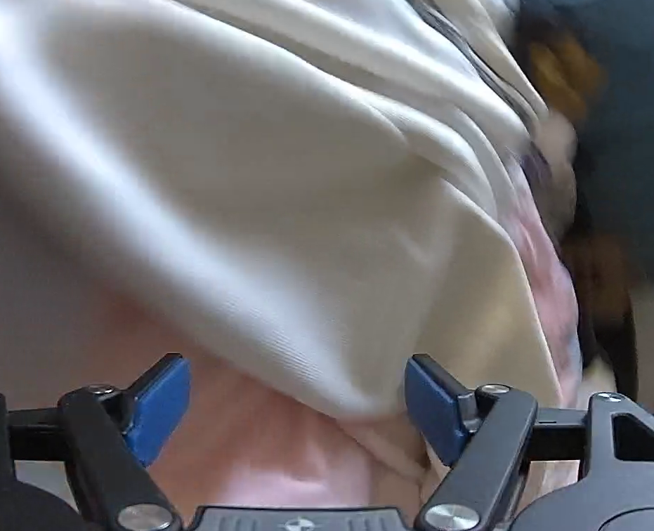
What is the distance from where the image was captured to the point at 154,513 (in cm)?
6.3

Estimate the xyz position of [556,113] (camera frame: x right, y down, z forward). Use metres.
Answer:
(0.590, -0.380, 1.225)

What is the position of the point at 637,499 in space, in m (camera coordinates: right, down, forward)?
(0.045, 0.034, 0.061)

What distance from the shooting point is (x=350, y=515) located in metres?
0.064

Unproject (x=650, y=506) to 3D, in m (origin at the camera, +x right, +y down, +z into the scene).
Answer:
(0.046, 0.034, 0.058)

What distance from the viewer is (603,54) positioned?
1.452 meters

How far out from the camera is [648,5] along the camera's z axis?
49.43 inches

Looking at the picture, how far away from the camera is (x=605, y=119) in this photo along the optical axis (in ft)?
5.461

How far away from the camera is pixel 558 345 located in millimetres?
774

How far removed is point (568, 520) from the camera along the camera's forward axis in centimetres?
5.9

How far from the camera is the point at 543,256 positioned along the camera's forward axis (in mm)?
720

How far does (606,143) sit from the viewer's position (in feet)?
5.704
